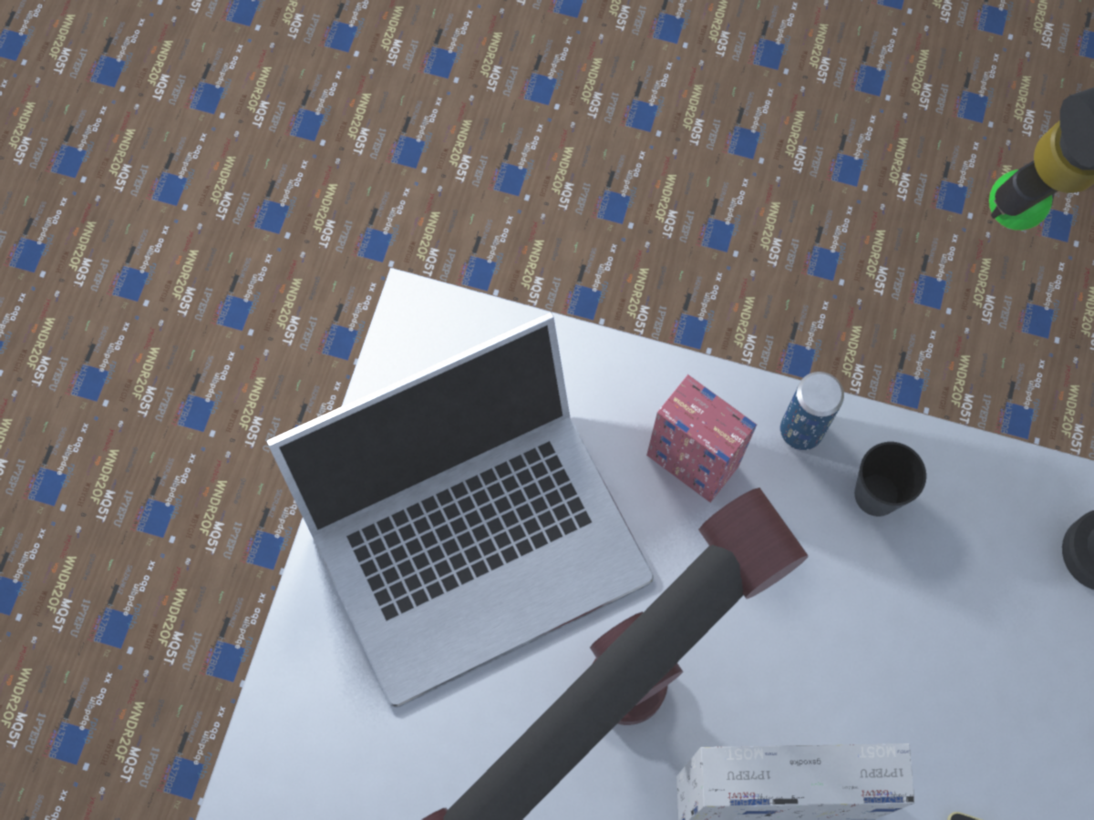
> Judge whether the box at pixel column 796, row 783 lies more than 2.1 m away from the camera.
A) Yes B) No
B)
> Any idea how far the can at pixel column 811, row 410 is from the box at pixel column 796, row 783?
A) 0.44 m B) 0.93 m
A)
> From where this photo was taken, how far away is the laptop at pixel column 461, row 512?
A) 0.96 m B) 3.63 m C) 1.87 m D) 7.06 m
C)
> Camera-to-cup at pixel column 889, row 478 range?
A) 9.10 m B) 4.15 m C) 1.90 m D) 19.94 m
C)
> How far away does the can at pixel column 811, row 410 sit from the point where this was shot?
A) 3.52 m B) 2.51 m C) 1.79 m D) 1.27 m
C)
